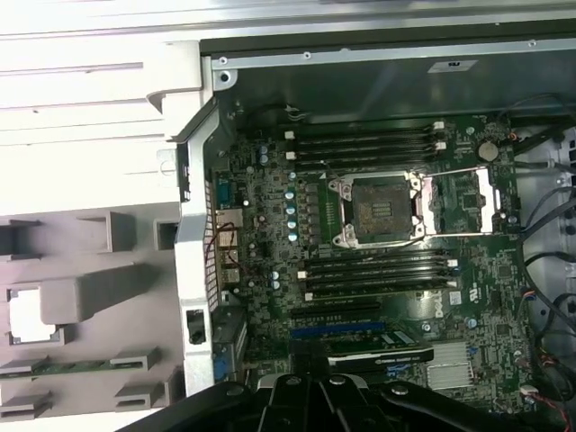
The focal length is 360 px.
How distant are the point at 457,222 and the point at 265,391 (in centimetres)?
31.2

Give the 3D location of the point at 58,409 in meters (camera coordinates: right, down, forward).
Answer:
(-0.233, 0.193, 0.358)

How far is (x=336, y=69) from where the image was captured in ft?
0.739

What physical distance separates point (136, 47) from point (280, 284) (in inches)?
11.68

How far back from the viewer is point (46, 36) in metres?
0.379

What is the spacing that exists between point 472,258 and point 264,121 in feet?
0.823

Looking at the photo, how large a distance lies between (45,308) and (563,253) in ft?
1.537

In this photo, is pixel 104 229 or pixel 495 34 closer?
pixel 495 34

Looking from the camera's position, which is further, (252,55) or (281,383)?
(252,55)

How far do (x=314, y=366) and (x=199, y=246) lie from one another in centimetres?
10.1

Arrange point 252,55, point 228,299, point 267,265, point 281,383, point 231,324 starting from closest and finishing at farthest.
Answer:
1. point 281,383
2. point 252,55
3. point 231,324
4. point 228,299
5. point 267,265

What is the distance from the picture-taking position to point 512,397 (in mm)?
357

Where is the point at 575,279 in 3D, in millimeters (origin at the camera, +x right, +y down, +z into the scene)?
(304, 62, 372)

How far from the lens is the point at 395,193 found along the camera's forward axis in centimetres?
35.8

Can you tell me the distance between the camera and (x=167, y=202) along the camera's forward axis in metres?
0.370

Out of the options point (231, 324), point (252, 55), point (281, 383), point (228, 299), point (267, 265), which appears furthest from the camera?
point (267, 265)

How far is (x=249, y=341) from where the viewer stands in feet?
1.141

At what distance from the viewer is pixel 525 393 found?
1.167 ft

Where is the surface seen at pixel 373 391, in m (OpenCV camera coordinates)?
(0.027, 0.054, 0.111)

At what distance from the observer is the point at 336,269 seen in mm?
354

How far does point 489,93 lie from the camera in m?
0.310

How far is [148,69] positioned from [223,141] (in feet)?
0.249

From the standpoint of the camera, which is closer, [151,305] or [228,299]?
[228,299]
